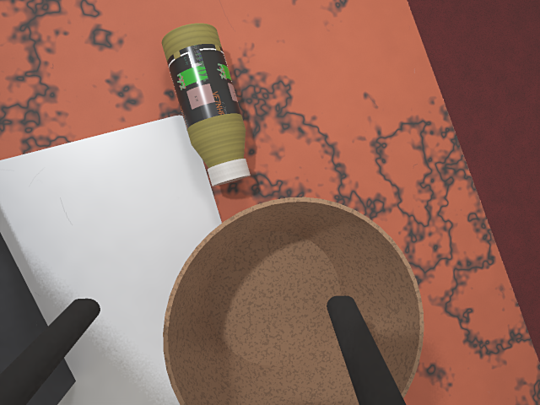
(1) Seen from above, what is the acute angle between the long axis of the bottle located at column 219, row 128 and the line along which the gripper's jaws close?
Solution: Approx. 74 deg.
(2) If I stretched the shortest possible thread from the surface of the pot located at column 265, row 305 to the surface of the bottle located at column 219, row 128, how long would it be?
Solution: Approx. 29 millimeters.
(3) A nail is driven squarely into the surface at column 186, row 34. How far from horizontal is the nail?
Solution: Approx. 81 deg.
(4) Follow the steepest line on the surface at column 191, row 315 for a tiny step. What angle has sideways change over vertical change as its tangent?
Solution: Approx. 20 deg.
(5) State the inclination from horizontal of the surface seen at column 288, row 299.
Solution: Approx. 0 deg.
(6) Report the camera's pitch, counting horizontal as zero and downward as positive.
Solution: Approx. 81 deg.
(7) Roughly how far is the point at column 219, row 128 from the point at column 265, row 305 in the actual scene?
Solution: Approx. 146 millimeters.
